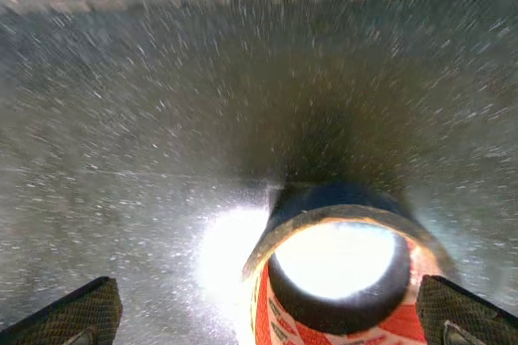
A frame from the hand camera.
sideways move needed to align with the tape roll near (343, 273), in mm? 38 right
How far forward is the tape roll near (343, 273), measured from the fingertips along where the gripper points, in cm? 5.7
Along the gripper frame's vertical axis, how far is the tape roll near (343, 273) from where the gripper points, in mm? 52 down
